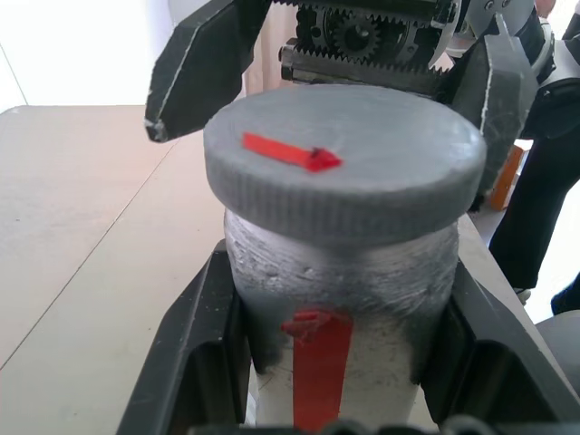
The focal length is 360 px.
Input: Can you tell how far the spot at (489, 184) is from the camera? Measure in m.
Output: 0.067 metres.
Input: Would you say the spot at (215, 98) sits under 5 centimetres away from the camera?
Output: No.
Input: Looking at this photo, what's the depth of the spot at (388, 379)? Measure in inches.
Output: 2.7 inches.
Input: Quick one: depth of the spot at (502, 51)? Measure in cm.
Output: 7.9 centimetres.
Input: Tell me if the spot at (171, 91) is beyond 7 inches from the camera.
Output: No.
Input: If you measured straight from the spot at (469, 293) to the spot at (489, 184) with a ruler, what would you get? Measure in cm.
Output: 2.2 centimetres.
